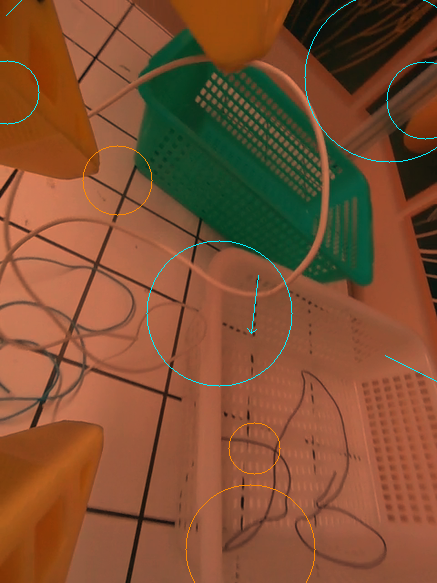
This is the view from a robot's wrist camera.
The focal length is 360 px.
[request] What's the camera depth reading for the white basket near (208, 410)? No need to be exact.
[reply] ~23 centimeters
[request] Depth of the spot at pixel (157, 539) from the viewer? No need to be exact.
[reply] ~28 centimeters
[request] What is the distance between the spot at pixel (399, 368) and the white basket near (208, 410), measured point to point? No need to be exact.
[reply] ~34 centimeters
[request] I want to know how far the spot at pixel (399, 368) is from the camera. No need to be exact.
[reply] ~47 centimeters
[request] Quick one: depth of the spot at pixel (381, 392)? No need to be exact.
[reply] ~47 centimeters
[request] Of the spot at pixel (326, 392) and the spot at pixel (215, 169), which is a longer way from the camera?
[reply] the spot at pixel (326, 392)
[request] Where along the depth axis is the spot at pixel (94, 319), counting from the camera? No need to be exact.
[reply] ~32 centimeters
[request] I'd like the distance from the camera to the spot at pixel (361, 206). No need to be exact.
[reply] ~55 centimeters
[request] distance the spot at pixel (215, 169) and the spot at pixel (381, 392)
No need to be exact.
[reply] ~36 centimeters
